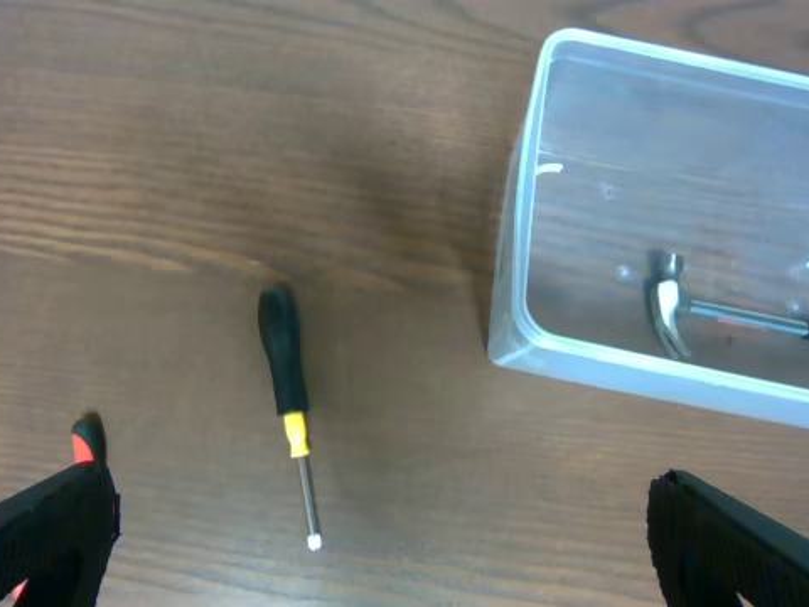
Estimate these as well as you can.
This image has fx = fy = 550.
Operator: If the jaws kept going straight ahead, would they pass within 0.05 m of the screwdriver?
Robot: no
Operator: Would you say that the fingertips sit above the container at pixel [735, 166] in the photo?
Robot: no
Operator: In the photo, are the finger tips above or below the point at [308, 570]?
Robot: above
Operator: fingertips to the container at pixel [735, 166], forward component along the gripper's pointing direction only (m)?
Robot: 0.318 m
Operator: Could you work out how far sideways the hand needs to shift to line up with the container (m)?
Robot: right: 0.248 m
